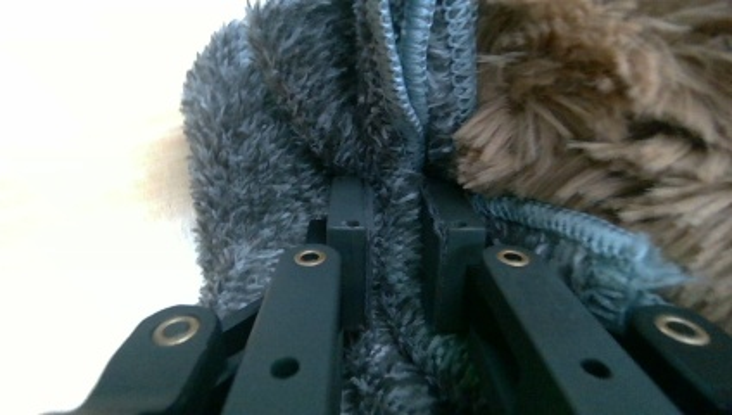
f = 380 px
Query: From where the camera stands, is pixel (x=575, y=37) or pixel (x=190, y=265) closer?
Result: pixel (x=575, y=37)
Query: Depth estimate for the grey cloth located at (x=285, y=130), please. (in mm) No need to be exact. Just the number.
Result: 111
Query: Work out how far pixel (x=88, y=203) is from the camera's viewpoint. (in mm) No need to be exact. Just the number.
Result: 118
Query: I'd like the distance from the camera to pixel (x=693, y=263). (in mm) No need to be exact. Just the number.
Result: 68
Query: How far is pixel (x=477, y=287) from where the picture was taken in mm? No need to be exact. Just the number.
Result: 78
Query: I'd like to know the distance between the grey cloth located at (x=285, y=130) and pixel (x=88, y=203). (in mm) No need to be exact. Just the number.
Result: 68
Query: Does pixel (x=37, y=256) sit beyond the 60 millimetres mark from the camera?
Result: yes
